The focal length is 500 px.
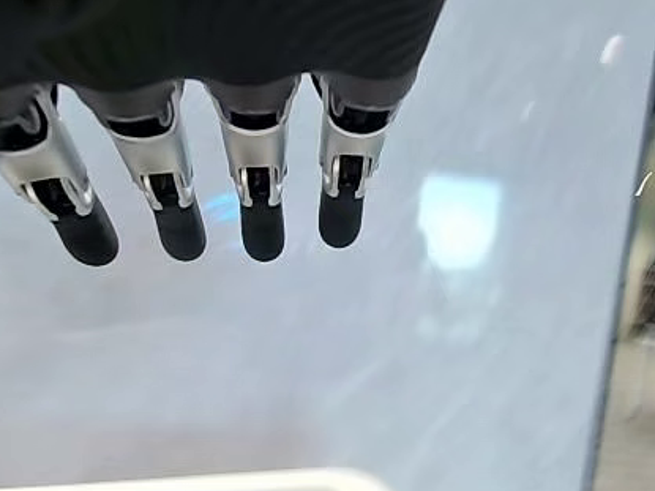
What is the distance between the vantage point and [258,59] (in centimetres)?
7.0

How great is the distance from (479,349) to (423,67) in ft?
0.84

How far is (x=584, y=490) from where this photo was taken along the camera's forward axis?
41.7 centimetres

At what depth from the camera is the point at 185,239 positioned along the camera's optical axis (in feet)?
0.58

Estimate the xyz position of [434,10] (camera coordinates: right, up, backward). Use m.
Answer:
(0.016, 0.034, -0.076)

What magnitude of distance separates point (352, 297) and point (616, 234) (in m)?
0.25

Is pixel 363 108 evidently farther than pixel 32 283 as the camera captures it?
No

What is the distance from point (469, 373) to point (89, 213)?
14.17 inches

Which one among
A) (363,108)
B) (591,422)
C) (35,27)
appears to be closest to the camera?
(35,27)

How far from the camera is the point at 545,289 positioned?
16.98 inches

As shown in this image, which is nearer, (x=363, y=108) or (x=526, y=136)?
(x=363, y=108)

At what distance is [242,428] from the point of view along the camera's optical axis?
1.494ft

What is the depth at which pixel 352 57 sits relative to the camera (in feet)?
0.23

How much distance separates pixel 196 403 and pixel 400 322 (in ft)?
0.68

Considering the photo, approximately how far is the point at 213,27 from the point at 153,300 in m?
0.44

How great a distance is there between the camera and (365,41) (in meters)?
0.07

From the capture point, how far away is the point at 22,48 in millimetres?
70

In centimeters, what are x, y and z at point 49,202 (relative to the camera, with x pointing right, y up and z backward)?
(-7.8, 1.1, -14.6)

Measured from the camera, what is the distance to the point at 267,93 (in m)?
0.10

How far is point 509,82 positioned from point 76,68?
1.493 ft

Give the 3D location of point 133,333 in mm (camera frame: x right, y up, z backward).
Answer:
(-183, -85, -473)

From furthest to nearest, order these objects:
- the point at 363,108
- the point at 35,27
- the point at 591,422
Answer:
the point at 591,422 → the point at 363,108 → the point at 35,27

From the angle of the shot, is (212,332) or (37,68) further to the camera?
(212,332)
